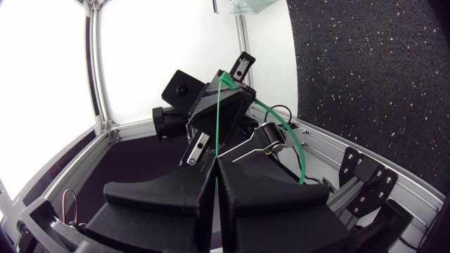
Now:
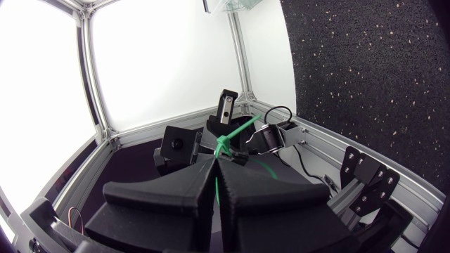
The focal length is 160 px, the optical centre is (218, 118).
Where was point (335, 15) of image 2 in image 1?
[340, 21]
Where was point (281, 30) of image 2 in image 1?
[287, 34]
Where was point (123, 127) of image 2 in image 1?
[123, 120]
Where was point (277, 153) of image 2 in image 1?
[276, 155]
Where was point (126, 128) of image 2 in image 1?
[126, 121]
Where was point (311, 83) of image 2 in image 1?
[314, 86]
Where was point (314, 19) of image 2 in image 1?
[319, 24]
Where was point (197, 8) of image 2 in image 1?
[205, 8]
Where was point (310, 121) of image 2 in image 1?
[310, 123]
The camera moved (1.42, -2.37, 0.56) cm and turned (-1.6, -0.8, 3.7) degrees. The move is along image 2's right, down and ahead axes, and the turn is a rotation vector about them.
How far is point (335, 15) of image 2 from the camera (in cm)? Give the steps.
Match in image 1: (340, 21)
Lens distortion: too large to triangulate
Depth by eye ≈ 21.6 cm
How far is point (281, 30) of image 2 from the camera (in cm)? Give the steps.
Match in image 1: (287, 34)
Lens distortion: too large to triangulate
Depth by eye ≈ 43.0 cm
